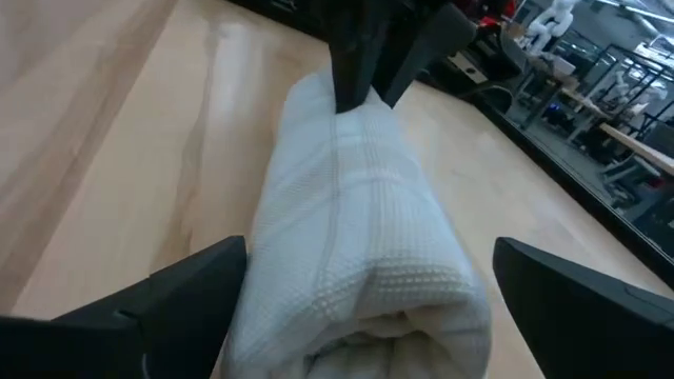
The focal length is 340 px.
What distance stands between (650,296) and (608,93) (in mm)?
4125

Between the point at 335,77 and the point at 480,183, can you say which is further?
the point at 480,183

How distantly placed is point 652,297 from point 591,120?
415.6 cm

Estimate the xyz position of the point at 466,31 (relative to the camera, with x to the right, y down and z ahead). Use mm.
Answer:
(72, -90, 191)

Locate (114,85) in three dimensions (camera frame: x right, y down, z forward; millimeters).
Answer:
(-139, -66, 211)

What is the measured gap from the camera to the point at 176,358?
71 mm

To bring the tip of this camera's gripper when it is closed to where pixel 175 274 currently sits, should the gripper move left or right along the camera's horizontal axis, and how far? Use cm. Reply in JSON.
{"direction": "left", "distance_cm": 4.7}

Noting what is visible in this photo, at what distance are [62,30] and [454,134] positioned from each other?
411mm

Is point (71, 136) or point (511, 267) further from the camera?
point (71, 136)

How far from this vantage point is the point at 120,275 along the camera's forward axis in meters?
0.125

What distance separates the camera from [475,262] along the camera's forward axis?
239mm

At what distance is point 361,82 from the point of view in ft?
0.525

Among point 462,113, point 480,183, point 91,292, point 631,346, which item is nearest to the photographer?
point 631,346

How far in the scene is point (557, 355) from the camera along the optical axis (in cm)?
8.0

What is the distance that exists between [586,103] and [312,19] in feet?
12.460

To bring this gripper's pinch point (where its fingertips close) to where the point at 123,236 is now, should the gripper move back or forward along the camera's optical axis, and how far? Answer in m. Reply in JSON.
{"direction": "forward", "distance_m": 0.028}

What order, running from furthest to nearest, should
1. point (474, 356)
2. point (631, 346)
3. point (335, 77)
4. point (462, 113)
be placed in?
1. point (462, 113)
2. point (335, 77)
3. point (474, 356)
4. point (631, 346)

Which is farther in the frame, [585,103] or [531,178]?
[585,103]

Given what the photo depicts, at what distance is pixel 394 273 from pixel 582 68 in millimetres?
4104

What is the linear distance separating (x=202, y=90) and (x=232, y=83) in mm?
35

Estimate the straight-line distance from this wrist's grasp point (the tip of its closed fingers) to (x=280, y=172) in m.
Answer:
0.045

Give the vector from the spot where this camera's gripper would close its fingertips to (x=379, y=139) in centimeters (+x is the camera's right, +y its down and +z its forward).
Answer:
(0.5, -3.8, 1.7)

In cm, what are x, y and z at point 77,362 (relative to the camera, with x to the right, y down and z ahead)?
(-3.6, 2.4, 4.8)

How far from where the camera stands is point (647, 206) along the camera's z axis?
2.216 m

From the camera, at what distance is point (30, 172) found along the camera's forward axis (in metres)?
0.140

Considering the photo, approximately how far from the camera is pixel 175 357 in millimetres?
71

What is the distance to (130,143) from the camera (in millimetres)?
179
